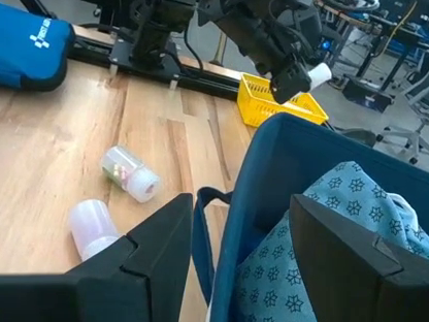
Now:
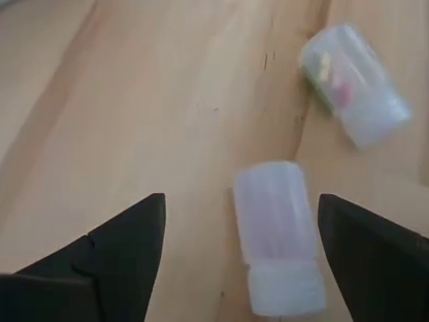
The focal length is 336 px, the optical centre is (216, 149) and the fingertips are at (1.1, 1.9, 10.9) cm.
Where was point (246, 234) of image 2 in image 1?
[80, 238]
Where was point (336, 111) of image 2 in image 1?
[124, 186]
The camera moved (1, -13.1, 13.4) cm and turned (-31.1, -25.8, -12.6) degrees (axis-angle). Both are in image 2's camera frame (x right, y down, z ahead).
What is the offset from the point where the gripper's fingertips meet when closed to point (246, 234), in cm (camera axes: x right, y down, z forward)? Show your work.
Same point in image 1: (80, 238)
Lens distortion: small
Corrected for the turn = (80, 238) rotated by (31.1, 25.8, 12.6) degrees = (245, 36)
Parallax in y = 36 - 234 = -198 px
Pixels from centre = 36 - 149 = -113 px
Depth = (focal length · move down - pixels from centre · move ahead) / parallax = (336 · (-13.1) - (-113) · 13.4) / (-198) = (-4401.6 - (-1514.2)) / (-198) = -2887.4 / (-198) = 14.6 cm
Right of the camera = (x - centre x) · depth / focal length = (246 - 216) · 14.6 / 336 = 1.3 cm
Down from the camera = (y - centre y) · depth / focal length = (234 - 149) · 14.6 / 336 = 3.7 cm
Offset = (right, down, depth) - fingertips = (1.3, 3.7, 14.6) - (1.1, 1.9, 10.9) = (0.2, 1.8, 3.7) cm
If I closed now, would that point be between the fingertips? no
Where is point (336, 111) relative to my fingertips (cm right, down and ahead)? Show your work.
Same point in image 1: (124, 186)
Lens distortion: small
Corrected for the turn = (124, 186) rotated by (31.1, 25.8, 12.6) degrees = (295, -13)
Parallax in y = -13 - 111 = -124 px
Pixels from centre = -13 - 149 = -162 px
Depth = (focal length · move down - pixels from centre · move ahead) / parallax = (336 · (-13.1) - (-162) · 13.4) / (-124) = (-4401.6 - (-2170.8)) / (-124) = -2230.8 / (-124) = 18.0 cm
Right of the camera = (x - centre x) · depth / focal length = (336 - 216) · 18.0 / 336 = 6.4 cm
Down from the camera = (y - centre y) · depth / focal length = (111 - 149) · 18.0 / 336 = -2.0 cm
Offset = (right, down, depth) - fingertips = (6.4, -2.0, 18.0) - (1.1, 1.9, 10.9) = (5.3, -3.9, 7.1) cm
If I closed now, would that point be between the fingertips? no
